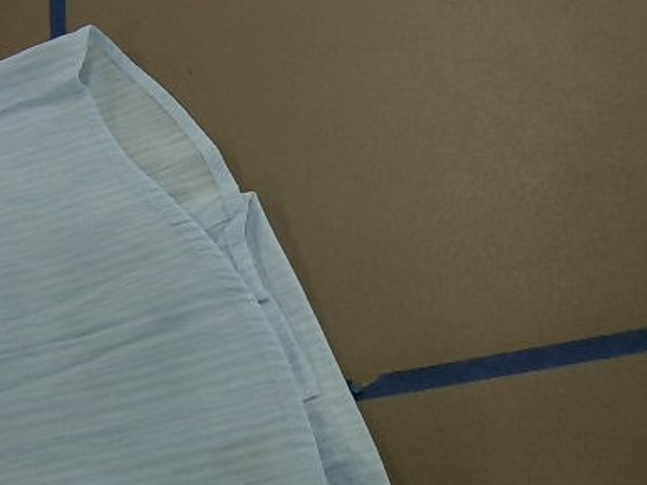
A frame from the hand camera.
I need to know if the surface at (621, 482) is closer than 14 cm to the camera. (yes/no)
No
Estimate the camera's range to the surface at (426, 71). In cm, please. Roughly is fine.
Roughly 40 cm
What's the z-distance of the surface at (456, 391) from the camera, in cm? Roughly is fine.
Roughly 33 cm
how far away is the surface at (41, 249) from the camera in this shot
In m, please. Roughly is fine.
Roughly 0.38 m
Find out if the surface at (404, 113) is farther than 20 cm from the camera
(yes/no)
Yes
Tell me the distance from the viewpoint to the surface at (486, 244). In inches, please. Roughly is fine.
Roughly 14 in
